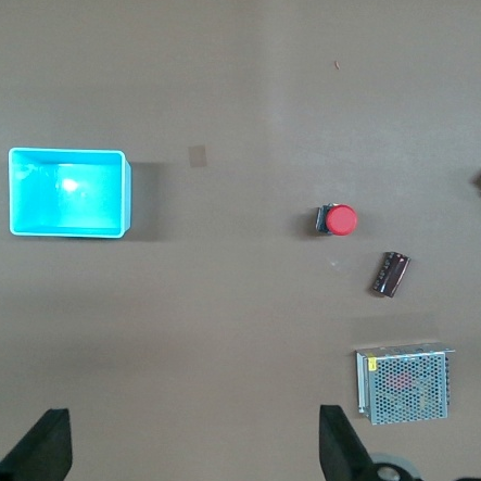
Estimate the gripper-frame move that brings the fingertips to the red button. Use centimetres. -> 15.8 to the right; 8.0 up; 36.9 forward
